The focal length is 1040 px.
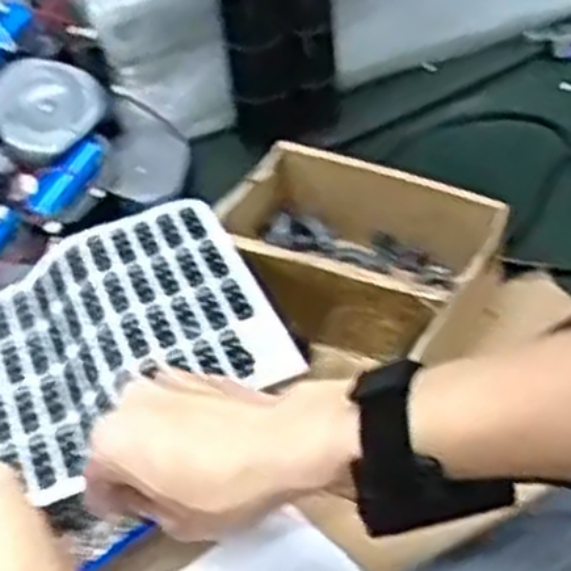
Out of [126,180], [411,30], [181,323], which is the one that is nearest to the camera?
[181,323]

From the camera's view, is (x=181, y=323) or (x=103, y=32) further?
(x=103, y=32)

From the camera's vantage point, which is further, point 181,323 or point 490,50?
point 490,50

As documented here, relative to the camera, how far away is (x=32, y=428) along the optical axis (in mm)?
559

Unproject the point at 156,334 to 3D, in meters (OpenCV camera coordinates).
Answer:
(-0.069, 0.027, 0.571)

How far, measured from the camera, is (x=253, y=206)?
28.03 inches

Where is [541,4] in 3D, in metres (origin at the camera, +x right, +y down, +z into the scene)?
(0.235, -0.257, 0.960)

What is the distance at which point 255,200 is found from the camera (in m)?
0.710

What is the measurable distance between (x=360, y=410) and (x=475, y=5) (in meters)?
0.608

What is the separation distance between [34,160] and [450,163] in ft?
1.050

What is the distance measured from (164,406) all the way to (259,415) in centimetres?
4.2

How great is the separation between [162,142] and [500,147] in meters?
0.256

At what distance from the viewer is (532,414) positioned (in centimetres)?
37.3

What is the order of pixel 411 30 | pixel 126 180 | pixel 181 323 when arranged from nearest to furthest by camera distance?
pixel 181 323, pixel 126 180, pixel 411 30

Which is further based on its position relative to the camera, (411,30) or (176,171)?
(411,30)

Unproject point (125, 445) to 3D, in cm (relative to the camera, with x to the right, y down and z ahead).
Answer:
(-6.6, 6.6, 43.3)

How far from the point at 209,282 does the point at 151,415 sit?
0.557 ft

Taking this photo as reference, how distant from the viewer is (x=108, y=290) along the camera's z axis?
604 mm

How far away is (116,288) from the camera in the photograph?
0.605 meters

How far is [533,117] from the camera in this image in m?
0.770

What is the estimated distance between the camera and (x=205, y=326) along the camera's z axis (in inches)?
22.36

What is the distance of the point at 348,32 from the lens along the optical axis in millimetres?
843

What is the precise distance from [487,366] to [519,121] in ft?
1.359
